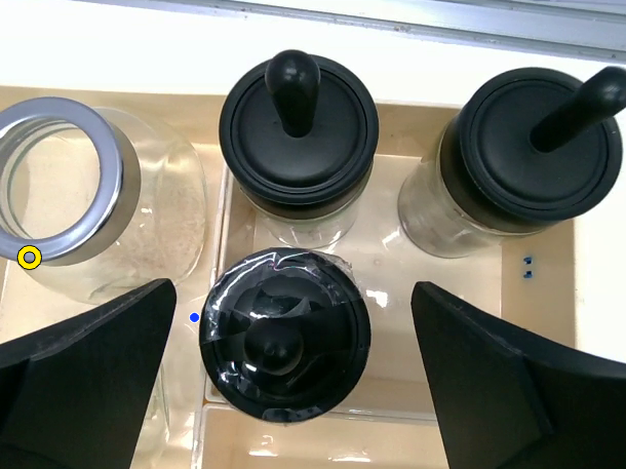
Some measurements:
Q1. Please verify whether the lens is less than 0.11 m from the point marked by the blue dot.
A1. nope

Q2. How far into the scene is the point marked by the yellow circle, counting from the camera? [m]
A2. approximately 0.152 m

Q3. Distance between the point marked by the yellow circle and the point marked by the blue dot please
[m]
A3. approximately 0.112 m

